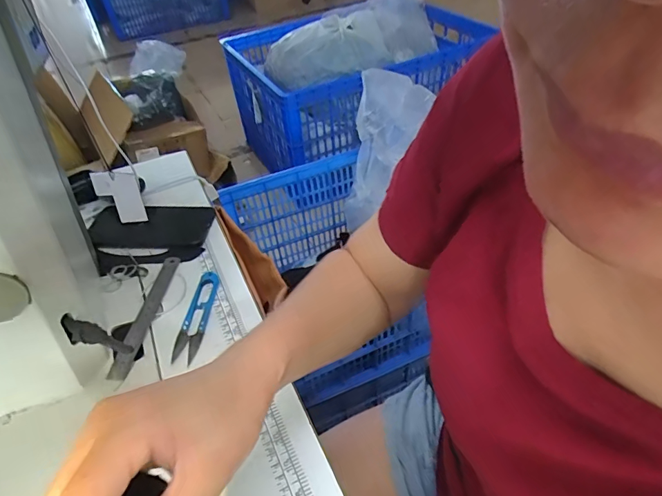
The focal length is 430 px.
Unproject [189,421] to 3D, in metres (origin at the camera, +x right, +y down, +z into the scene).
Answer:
(-0.063, 0.078, 0.193)

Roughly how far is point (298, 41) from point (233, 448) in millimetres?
1604

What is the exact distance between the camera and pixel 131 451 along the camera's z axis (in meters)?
0.175

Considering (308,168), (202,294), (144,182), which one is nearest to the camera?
(202,294)

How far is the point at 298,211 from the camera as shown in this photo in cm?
105.9

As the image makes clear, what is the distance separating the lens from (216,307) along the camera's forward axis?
1.556 feet

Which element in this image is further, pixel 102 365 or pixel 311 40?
pixel 311 40

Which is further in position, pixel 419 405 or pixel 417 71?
pixel 417 71

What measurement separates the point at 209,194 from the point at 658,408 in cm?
60.1

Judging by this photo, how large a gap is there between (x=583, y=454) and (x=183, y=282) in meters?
0.423

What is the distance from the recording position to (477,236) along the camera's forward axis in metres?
0.269

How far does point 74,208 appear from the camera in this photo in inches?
19.91

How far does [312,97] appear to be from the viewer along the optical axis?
150.4cm

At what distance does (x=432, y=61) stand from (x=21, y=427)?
1.622m

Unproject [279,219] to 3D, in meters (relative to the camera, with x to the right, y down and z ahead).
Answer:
(-0.126, -0.070, 1.051)

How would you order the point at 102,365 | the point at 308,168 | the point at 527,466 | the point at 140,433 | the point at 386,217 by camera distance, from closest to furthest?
1. the point at 140,433
2. the point at 527,466
3. the point at 386,217
4. the point at 102,365
5. the point at 308,168

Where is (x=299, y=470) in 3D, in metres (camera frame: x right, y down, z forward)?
(-0.026, 0.180, 0.350)

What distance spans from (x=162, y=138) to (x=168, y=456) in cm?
148.7

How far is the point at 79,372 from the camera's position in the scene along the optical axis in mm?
406

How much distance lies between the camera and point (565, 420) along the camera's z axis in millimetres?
221

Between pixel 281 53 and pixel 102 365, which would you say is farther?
pixel 281 53

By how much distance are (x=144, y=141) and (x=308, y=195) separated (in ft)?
2.509

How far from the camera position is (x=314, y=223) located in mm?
1103
